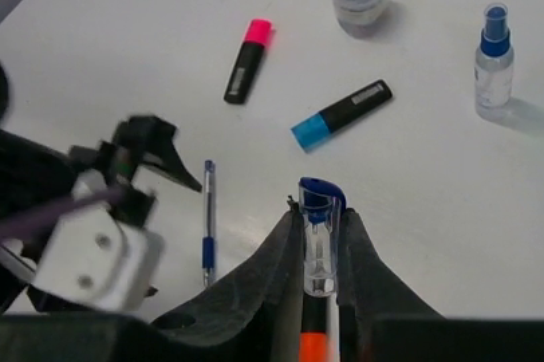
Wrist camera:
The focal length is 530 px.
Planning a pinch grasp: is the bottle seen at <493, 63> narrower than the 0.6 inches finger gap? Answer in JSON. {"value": false}
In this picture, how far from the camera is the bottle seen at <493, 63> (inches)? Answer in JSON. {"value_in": 16.5}
